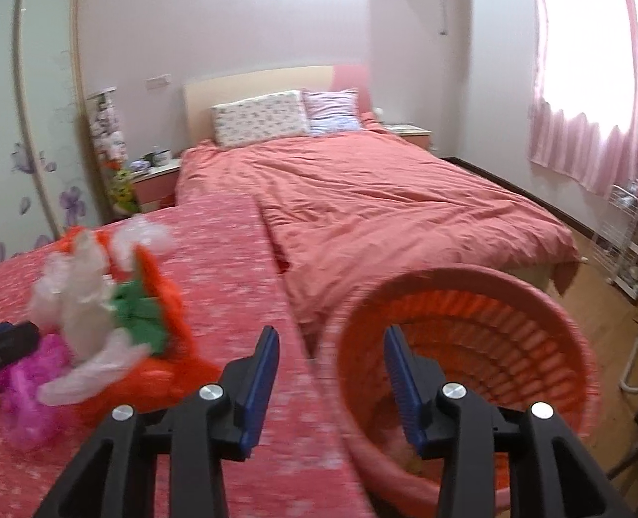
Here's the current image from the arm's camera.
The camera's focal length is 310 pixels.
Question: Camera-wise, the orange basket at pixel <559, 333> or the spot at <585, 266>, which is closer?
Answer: The orange basket at pixel <559, 333>

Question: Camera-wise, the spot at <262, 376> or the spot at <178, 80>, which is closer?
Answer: The spot at <262, 376>

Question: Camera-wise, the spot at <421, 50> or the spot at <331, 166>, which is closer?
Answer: The spot at <331, 166>

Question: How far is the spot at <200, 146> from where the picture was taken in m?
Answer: Roughly 2.01 metres

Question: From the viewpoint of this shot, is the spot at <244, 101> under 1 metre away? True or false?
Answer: False

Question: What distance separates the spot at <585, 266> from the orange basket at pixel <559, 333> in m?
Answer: Roughly 1.82 metres

